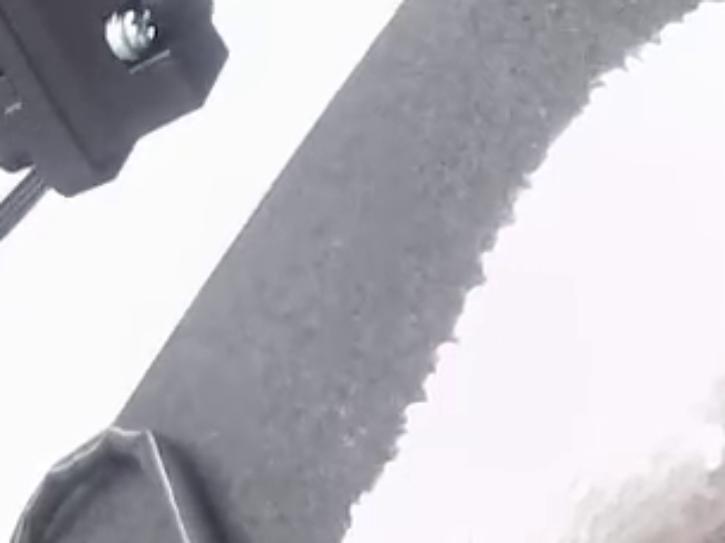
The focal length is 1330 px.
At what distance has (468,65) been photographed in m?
0.380

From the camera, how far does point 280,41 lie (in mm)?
508

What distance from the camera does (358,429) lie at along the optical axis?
35.6 centimetres

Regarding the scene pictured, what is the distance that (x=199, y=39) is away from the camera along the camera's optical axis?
188 mm

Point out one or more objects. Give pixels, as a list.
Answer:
- towel (685, 282)

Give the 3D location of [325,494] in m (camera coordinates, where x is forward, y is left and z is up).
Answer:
(0.358, 0.010, -0.061)

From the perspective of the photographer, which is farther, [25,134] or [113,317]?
[113,317]

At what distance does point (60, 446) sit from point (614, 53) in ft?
1.121

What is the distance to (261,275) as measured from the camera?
1.444 ft

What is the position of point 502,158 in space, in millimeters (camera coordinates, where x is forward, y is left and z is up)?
(347, -37, 30)

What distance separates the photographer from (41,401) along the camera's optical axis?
2.040 feet

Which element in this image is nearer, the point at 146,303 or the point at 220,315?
the point at 220,315

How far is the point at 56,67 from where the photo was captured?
18.7cm

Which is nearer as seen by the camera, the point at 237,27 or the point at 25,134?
the point at 25,134

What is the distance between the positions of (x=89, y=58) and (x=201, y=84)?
1.7cm

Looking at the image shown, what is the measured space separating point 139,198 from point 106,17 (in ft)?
1.319

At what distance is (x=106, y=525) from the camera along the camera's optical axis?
18.72 inches

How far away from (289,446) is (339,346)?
33 mm
